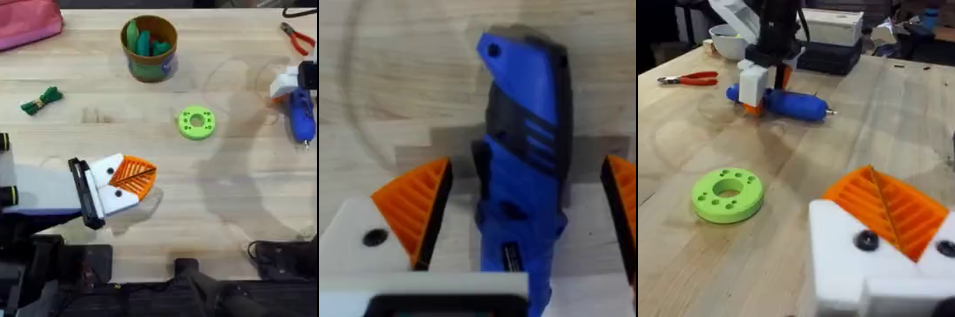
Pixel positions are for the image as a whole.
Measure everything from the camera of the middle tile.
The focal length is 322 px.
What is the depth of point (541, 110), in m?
0.155
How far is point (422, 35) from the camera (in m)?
0.172
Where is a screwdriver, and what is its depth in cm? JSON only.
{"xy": [526, 114], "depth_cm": 15.6}
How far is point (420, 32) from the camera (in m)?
0.171
